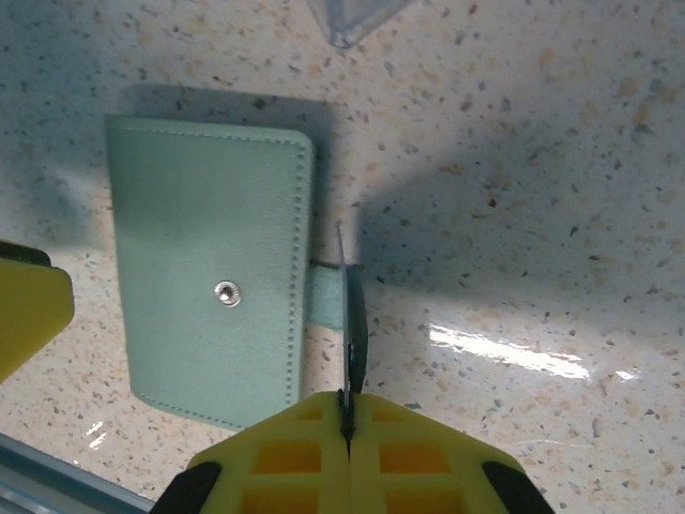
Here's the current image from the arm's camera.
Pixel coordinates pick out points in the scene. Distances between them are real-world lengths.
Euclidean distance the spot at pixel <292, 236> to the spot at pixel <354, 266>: 0.9 inches.
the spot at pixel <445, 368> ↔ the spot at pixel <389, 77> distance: 3.5 inches.
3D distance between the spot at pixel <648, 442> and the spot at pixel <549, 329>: 1.7 inches.
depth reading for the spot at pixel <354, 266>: 5.3 inches.
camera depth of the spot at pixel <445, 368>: 5.3 inches.
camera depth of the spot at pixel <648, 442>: 4.7 inches.
